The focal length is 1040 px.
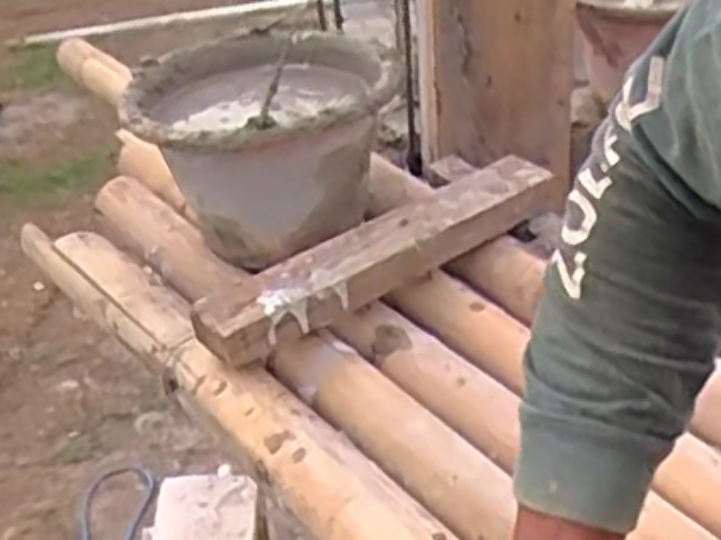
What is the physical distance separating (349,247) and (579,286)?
0.444 metres

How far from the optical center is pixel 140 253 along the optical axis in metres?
1.052

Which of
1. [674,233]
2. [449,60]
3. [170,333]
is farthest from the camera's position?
[449,60]

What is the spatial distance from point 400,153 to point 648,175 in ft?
3.013

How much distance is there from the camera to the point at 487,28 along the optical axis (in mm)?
1202

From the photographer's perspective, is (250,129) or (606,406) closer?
(606,406)

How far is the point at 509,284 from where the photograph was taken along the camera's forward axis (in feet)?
3.024

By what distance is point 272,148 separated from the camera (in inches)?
34.21

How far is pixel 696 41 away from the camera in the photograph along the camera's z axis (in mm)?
396

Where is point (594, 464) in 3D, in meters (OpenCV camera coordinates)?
(0.099, 0.083, 0.444)

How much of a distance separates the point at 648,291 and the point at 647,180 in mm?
47

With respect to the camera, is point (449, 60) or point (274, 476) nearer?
point (274, 476)

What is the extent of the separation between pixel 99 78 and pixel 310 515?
3.444 feet

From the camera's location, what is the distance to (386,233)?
2.954 feet

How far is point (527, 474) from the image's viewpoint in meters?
0.464

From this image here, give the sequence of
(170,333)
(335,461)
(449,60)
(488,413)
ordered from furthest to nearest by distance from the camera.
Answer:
1. (449,60)
2. (170,333)
3. (488,413)
4. (335,461)

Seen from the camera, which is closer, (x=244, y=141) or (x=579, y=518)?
(x=579, y=518)

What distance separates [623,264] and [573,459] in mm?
86

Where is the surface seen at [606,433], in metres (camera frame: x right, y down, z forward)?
(0.105, 0.070, 0.446)

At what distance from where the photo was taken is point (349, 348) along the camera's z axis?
0.860m

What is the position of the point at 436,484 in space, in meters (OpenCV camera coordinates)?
(0.054, 0.152, 0.740)

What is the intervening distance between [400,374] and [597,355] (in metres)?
0.387

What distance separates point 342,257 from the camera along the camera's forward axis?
87.5 centimetres
